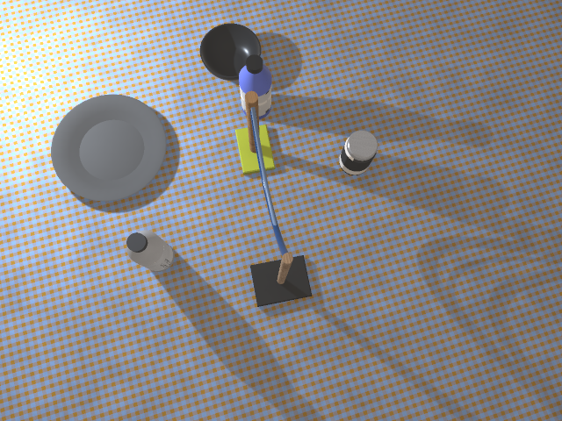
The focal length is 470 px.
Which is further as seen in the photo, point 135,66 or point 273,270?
point 135,66

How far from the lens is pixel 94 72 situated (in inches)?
38.96

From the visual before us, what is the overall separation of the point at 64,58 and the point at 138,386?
68.3cm

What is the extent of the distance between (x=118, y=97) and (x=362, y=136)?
19.48 inches

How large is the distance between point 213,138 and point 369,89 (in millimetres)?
342

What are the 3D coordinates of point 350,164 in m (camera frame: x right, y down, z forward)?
(0.132, -0.087, 0.894)

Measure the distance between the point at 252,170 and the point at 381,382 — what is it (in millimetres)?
465

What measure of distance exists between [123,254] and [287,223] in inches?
12.59

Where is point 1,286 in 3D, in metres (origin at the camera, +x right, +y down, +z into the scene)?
(-0.521, 0.141, 0.881)

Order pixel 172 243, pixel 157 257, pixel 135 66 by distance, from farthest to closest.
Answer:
pixel 135 66 → pixel 172 243 → pixel 157 257

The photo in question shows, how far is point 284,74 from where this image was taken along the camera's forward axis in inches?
39.40

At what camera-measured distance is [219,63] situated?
3.274ft

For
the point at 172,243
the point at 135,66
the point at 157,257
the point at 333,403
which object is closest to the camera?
the point at 157,257

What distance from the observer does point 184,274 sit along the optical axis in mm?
896

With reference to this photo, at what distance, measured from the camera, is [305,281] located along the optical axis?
884mm

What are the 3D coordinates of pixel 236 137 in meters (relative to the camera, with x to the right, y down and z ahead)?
(-0.089, -0.147, 0.950)

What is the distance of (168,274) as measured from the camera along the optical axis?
2.934 feet

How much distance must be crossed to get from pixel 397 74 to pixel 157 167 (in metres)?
0.537

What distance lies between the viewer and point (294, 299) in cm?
88.1

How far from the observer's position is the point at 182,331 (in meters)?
0.870

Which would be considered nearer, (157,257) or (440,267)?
(157,257)

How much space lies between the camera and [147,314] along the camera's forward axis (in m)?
0.876

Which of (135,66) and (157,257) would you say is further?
(135,66)
